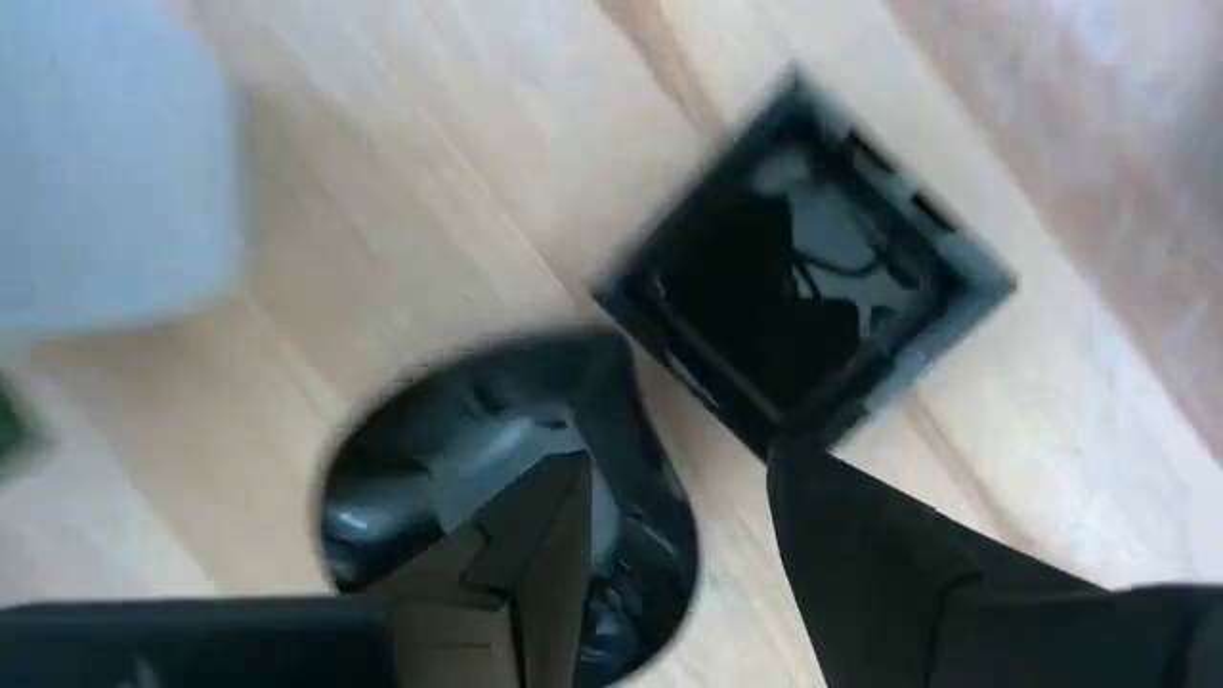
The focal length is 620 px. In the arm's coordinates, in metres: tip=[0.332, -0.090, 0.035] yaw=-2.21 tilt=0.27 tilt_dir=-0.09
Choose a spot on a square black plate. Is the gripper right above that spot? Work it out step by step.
Square black plate: pixel (803, 268)
Going straight down, the gripper lands at: (683, 410)
Error right in the picture ≈ 0.026 m
Error up in the picture ≈ 0.034 m
Picture right, in the arm's axes = (cos(yaw), sin(yaw)) = (cos(-2.21), sin(-2.21)) = (-0.597, -0.803)
Picture up, in the arm's axes = (-sin(yaw), cos(yaw)) = (0.803, -0.597)
Move = error right × picture right + error up × picture up = 0.026 × (-0.597, -0.803) + 0.034 × (0.803, -0.597) = (0.012, -0.041) m
New position = tip + move = (0.332, -0.090) + (0.012, -0.041) = (0.344, -0.131) m
Length of the move = √(0.012² + (-0.041)²) = 0.043 m
Lined up (within 0.02 m)? 0.043 ≥ 0.02, so no
